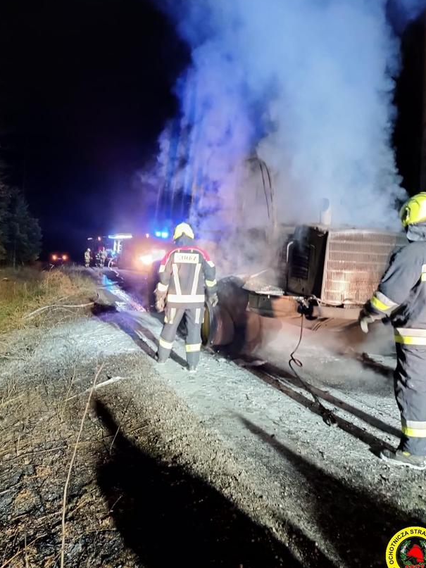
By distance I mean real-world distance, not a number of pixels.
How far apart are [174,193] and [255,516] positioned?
325 inches

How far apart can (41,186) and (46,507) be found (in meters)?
74.9

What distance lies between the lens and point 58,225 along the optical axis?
78.4 metres

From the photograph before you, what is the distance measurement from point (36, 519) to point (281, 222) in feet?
16.6

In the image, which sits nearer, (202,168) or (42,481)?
(42,481)

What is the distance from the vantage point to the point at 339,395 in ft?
14.3

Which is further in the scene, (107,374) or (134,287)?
(134,287)

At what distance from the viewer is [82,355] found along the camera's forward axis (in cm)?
552

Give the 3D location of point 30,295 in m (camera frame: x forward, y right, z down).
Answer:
(9.82, -4.61, 0.28)

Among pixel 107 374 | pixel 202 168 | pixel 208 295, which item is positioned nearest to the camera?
pixel 107 374

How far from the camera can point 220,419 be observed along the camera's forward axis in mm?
3620

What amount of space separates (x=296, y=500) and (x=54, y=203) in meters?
79.3

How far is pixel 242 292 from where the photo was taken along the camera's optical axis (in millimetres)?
5937

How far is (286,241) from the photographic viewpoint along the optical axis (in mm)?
5899

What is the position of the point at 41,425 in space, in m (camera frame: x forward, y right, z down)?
(3.36, -1.47, 1.22)

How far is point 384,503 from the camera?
247cm

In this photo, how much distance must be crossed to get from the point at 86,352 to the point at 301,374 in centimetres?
305

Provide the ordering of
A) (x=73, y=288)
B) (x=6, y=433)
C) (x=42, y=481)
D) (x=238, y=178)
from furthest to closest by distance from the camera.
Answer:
(x=73, y=288) > (x=238, y=178) > (x=6, y=433) > (x=42, y=481)

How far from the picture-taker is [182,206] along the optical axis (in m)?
8.77

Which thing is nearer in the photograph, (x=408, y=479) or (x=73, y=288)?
(x=408, y=479)

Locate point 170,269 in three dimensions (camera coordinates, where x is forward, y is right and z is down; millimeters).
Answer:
(5092, -565, -198)

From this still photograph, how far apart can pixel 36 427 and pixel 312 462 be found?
229 cm

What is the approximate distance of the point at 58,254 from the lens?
1516 inches
